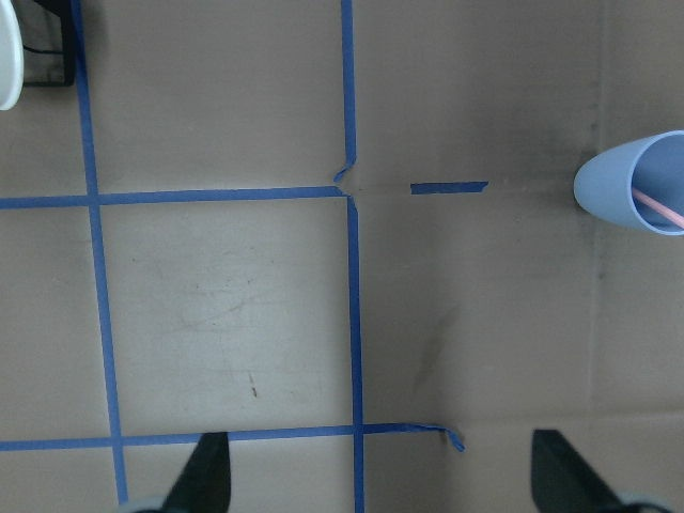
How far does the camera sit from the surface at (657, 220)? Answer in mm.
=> 422 mm
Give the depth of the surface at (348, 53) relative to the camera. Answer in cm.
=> 45.1 cm
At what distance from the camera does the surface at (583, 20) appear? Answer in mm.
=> 456 mm
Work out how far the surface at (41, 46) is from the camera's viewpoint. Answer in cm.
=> 43.4 cm
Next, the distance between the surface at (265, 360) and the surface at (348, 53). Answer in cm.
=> 30.1 cm
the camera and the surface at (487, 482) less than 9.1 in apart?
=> no
